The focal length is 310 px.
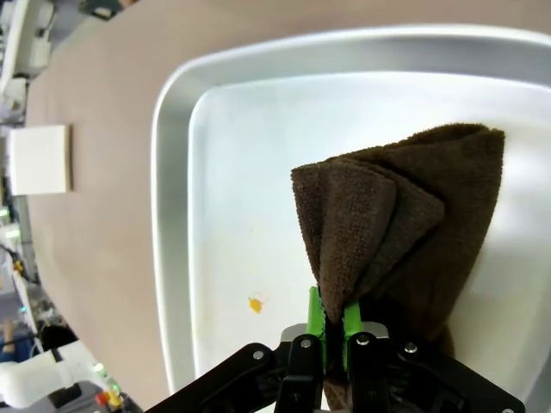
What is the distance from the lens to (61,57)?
0.427 metres

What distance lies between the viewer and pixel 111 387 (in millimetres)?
738

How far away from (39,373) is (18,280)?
5.658 feet

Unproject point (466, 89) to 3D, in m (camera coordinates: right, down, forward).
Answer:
(0.092, -0.060, 0.120)

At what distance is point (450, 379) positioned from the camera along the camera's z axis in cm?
6.9

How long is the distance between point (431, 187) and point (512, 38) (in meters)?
0.075

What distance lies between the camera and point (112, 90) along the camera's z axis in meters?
0.308

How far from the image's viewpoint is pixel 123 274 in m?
0.342

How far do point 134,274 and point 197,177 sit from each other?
16.0cm

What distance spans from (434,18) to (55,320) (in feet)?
8.303

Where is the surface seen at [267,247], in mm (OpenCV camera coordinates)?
(-2, 20, 204)

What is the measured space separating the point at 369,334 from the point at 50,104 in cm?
64.7

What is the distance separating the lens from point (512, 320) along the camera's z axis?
118 mm

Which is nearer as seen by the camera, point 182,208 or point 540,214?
point 540,214

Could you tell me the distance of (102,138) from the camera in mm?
332

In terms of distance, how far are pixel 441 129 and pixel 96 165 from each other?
0.373m

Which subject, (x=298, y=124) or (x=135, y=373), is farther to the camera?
(x=135, y=373)

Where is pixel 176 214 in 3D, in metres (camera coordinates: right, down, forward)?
(-0.075, -0.001, 0.242)

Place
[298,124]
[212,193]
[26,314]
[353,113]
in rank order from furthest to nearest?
[26,314]
[212,193]
[298,124]
[353,113]

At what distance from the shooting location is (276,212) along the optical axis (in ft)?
0.643

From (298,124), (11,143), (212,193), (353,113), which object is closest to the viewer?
(353,113)

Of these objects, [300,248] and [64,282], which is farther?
[64,282]

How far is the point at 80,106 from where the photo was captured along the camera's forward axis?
0.374 meters
